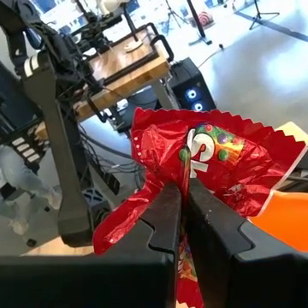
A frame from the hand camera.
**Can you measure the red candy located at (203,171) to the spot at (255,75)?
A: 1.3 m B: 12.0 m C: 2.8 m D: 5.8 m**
C

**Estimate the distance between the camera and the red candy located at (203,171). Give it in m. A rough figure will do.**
0.1 m

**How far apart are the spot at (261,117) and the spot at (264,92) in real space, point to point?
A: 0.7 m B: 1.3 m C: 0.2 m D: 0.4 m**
D

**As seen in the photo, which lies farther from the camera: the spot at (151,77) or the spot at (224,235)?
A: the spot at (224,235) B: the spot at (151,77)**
B

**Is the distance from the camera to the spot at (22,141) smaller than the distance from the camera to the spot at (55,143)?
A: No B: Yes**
A

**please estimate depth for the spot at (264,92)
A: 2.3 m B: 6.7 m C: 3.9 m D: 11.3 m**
A

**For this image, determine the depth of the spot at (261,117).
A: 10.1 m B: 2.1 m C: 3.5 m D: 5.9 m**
B

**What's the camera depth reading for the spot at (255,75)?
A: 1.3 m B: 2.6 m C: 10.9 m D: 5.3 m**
B

